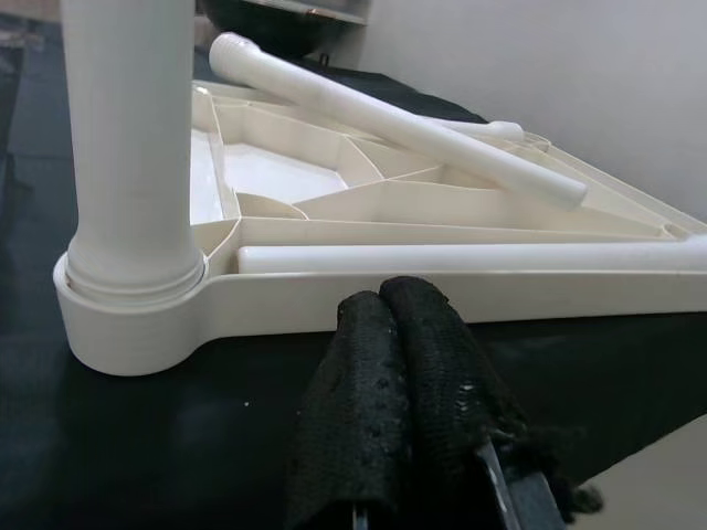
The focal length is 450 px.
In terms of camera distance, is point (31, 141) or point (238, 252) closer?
point (238, 252)

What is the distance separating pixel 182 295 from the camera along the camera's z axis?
0.176m

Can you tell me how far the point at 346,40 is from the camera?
3.353 feet

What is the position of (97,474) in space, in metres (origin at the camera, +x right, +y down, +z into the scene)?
(-0.088, 0.070, 0.152)

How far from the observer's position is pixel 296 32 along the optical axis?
93.5cm

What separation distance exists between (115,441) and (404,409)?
0.143 metres

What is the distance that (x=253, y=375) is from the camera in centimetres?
19.4

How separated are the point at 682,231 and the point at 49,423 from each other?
1.434 ft

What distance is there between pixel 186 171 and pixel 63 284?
0.064 meters

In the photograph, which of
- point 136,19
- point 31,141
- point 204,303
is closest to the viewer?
point 136,19

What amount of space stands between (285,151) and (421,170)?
0.383ft

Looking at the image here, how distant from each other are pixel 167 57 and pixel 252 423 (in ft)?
0.440

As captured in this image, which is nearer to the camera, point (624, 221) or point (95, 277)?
point (95, 277)

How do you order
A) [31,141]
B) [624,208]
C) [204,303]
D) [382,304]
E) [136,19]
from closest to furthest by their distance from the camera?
1. [382,304]
2. [136,19]
3. [204,303]
4. [31,141]
5. [624,208]

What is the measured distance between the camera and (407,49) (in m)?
0.893

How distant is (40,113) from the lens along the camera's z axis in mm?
386

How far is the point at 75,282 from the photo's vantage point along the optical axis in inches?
6.46

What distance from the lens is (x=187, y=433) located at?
0.553ft

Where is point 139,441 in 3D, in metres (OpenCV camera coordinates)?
(-0.078, 0.063, 0.162)

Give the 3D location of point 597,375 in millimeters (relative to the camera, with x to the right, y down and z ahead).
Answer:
(143, 64, 265)

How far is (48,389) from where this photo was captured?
168 mm

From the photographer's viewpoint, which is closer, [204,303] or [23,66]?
[204,303]

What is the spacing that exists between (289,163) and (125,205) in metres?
0.234
